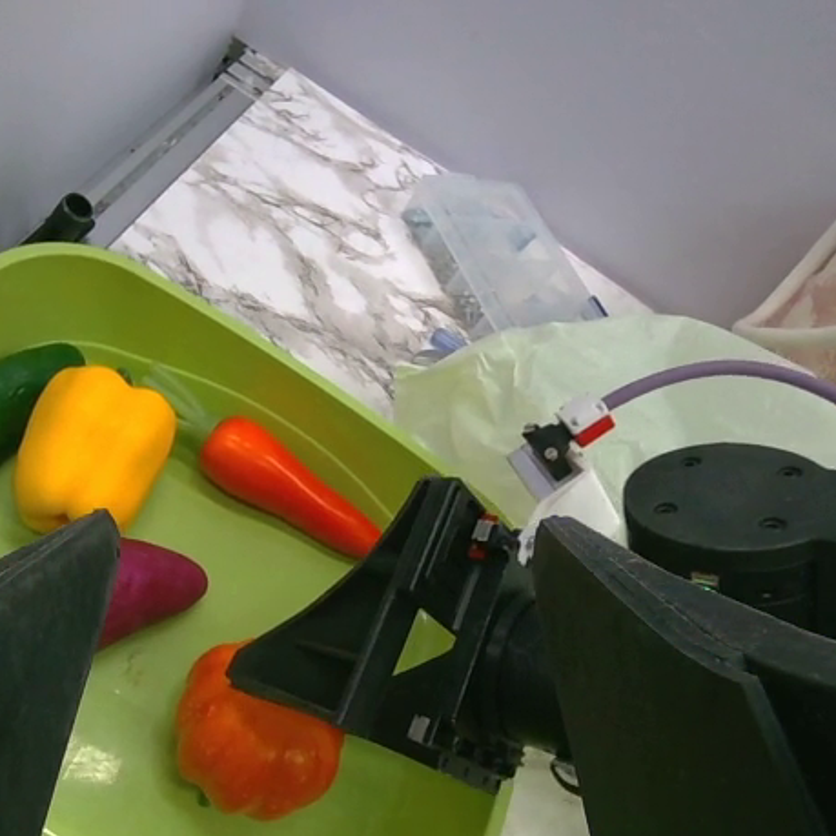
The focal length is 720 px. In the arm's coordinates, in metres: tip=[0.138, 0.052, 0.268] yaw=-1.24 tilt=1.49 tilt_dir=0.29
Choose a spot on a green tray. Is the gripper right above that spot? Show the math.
Green tray: at (124, 818)
Going straight down, the gripper lands at: (114, 761)
Offset right in the image: about 0.009 m
Offset up in the image: about -0.024 m
Image right, in the arm's axes = (cos(yaw), sin(yaw)) = (cos(-1.24), sin(-1.24)) = (0.325, -0.946)
Image up, in the arm's axes = (-sin(yaw), cos(yaw)) = (0.946, 0.325)
Move = offset right * image right + offset up * image up = 0.009 * (0.325, -0.946) + (-0.024) * (0.946, 0.325) = (-0.020, -0.016) m
Goal = tip + move = (0.138, 0.052) + (-0.020, -0.016) = (0.118, 0.036) m
Distance to move = sqrt((-0.020)^2 + (-0.016)^2) = 0.026 m
Lined up (within 0.02 m)? 0.026 >= 0.02, so no
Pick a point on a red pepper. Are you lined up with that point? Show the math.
Red pepper: at (246, 459)
Going straight down, the gripper lands at: (114, 761)
Offset right in the image: about 0.039 m
Offset up in the image: about 0.162 m
Image right, in the arm's axes = (cos(yaw), sin(yaw)) = (cos(-1.24), sin(-1.24)) = (0.325, -0.946)
Image up, in the arm's axes = (-sin(yaw), cos(yaw)) = (0.946, 0.325)
Move = offset right * image right + offset up * image up = 0.039 * (0.325, -0.946) + 0.162 * (0.946, 0.325) = (0.166, 0.016) m
Goal = tip + move = (0.138, 0.052) + (0.166, 0.016) = (0.304, 0.068) m
Distance to move = sqrt(0.166^2 + 0.016^2) = 0.167 m
Lined up (within 0.02 m)? 0.167 >= 0.02, so no
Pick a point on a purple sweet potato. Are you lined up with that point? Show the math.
Purple sweet potato: at (161, 581)
Going straight down, the gripper lands at: (114, 761)
Offset right in the image: about 0.003 m
Offset up in the image: about 0.078 m
Image right, in the arm's axes = (cos(yaw), sin(yaw)) = (cos(-1.24), sin(-1.24)) = (0.325, -0.946)
Image up, in the arm's axes = (-sin(yaw), cos(yaw)) = (0.946, 0.325)
Move = offset right * image right + offset up * image up = 0.003 * (0.325, -0.946) + 0.078 * (0.946, 0.325) = (0.075, 0.023) m
Goal = tip + move = (0.138, 0.052) + (0.075, 0.023) = (0.213, 0.075) m
Distance to move = sqrt(0.075^2 + 0.023^2) = 0.078 m
Lined up (within 0.02 m)? 0.078 >= 0.02, so no
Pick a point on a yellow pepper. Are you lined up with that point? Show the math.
Yellow pepper: at (101, 436)
Going straight down, the gripper lands at: (114, 761)
Offset right in the image: about -0.043 m
Offset up in the image: about 0.133 m
Image right, in the arm's axes = (cos(yaw), sin(yaw)) = (cos(-1.24), sin(-1.24)) = (0.325, -0.946)
Image up, in the arm's axes = (-sin(yaw), cos(yaw)) = (0.946, 0.325)
Move = offset right * image right + offset up * image up = -0.043 * (0.325, -0.946) + 0.133 * (0.946, 0.325) = (0.112, 0.084) m
Goal = tip + move = (0.138, 0.052) + (0.112, 0.084) = (0.250, 0.136) m
Distance to move = sqrt(0.112^2 + 0.084^2) = 0.140 m
Lined up (within 0.02 m)? 0.140 >= 0.02, so no
